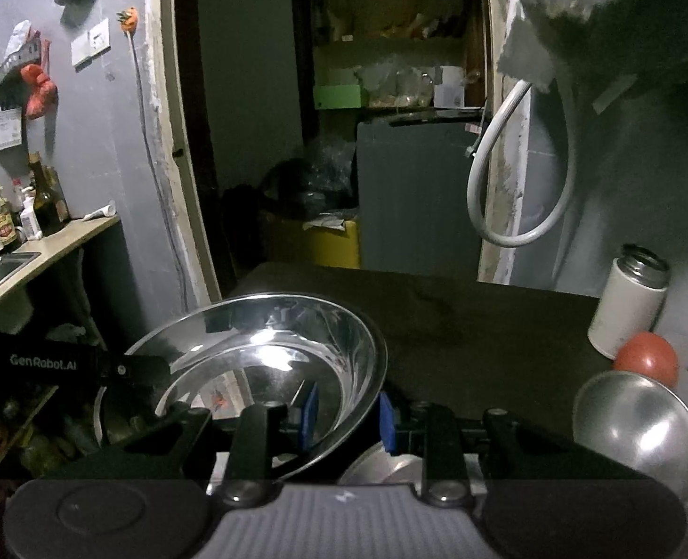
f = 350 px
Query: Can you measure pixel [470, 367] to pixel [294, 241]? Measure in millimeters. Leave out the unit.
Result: 1503
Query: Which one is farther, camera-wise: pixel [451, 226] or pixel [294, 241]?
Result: pixel [294, 241]
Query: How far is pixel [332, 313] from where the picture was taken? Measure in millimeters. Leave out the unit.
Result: 209
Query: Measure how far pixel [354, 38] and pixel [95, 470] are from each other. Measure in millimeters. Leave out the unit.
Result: 1984
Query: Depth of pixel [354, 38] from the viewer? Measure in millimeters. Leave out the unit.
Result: 1533
